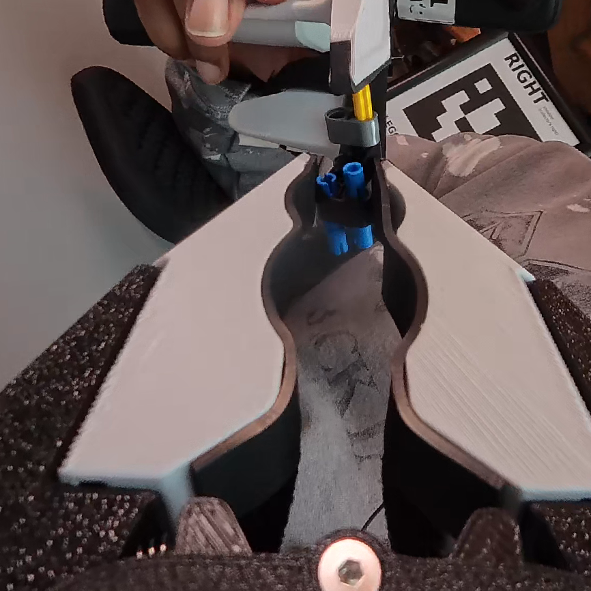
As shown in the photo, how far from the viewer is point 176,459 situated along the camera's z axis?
7.1 cm

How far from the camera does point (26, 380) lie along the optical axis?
3.18 inches

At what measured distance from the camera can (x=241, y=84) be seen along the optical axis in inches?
10.50

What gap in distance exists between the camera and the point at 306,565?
57 millimetres

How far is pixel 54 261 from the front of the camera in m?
0.231

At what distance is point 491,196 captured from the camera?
0.360 m

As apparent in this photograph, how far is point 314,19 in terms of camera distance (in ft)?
0.527

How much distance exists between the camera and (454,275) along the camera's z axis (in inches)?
3.66
